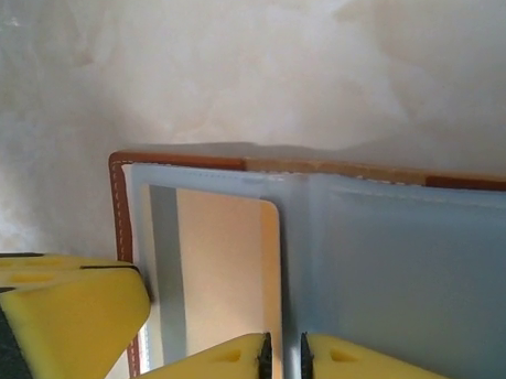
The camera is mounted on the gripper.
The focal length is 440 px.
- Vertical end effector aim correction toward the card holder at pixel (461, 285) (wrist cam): up
